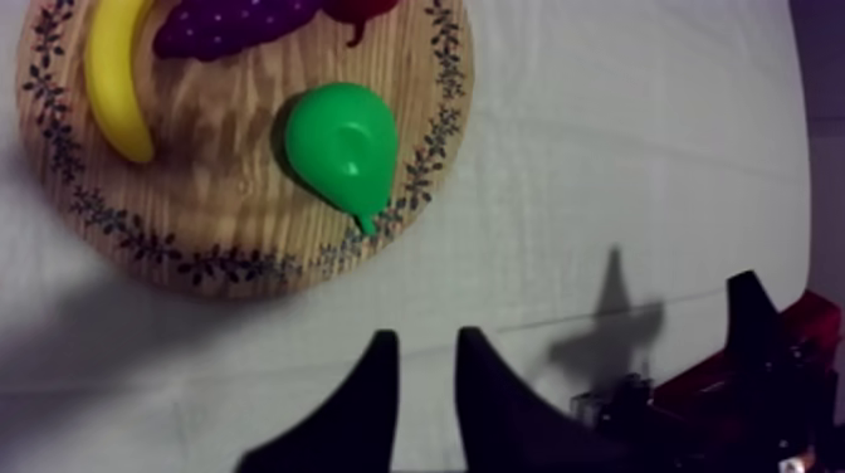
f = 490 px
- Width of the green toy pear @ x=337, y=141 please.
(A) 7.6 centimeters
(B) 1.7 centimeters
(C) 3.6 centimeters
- (A)
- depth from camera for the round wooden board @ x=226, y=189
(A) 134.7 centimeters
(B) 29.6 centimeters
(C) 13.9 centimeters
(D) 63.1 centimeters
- (B)
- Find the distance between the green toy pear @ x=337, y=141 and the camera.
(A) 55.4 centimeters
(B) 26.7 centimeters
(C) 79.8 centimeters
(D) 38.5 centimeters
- (B)
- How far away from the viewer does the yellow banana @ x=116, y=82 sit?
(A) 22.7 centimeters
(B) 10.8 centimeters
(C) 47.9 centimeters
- (A)
